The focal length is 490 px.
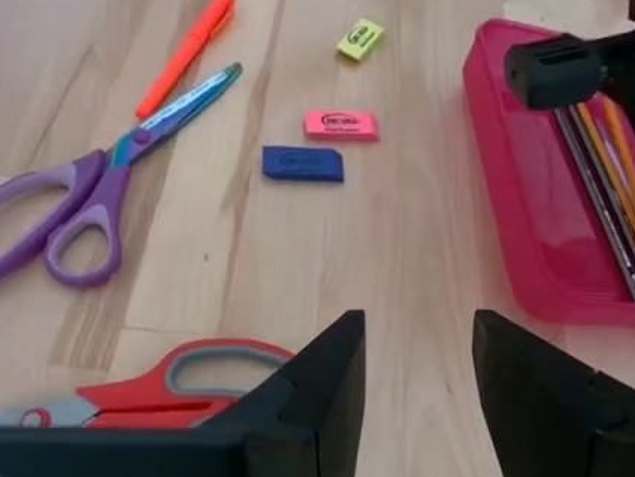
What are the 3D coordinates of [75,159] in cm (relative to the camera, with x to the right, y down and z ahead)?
(-13.7, -4.5, 29.3)

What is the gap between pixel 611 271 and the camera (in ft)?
0.924

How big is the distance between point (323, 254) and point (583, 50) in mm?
165

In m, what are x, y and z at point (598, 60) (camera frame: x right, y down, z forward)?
(0.128, -0.081, 0.208)

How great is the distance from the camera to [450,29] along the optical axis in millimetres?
393

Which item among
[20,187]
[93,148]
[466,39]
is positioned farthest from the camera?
[466,39]

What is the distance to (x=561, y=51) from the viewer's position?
214 millimetres

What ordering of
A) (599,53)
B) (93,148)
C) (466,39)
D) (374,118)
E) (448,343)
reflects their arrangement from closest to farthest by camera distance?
(599,53) → (448,343) → (93,148) → (374,118) → (466,39)

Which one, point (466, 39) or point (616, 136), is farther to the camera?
point (466, 39)

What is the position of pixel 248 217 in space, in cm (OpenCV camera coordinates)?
(-3.8, -1.2, 28.3)

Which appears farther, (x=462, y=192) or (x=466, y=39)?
(x=466, y=39)

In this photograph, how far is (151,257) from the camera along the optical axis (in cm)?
26.5

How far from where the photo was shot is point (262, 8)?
1.247 feet

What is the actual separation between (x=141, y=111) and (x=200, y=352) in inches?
6.27

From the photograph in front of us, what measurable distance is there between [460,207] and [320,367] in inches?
9.67

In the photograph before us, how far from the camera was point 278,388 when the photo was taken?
0.069 metres

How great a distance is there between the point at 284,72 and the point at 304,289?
16.7cm

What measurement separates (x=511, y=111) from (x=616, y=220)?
0.110m

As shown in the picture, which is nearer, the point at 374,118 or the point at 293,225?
the point at 293,225

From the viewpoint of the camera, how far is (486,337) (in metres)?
0.090

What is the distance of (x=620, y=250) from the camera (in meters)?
0.282

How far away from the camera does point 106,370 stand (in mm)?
234

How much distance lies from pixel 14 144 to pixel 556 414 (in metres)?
0.318
